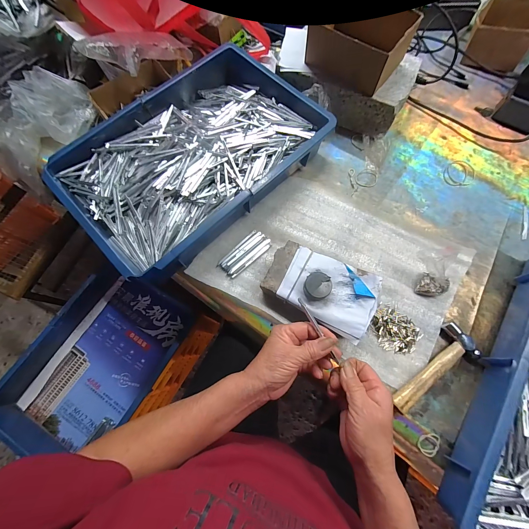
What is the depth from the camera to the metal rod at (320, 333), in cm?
31.1
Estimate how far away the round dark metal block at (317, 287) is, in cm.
37.0
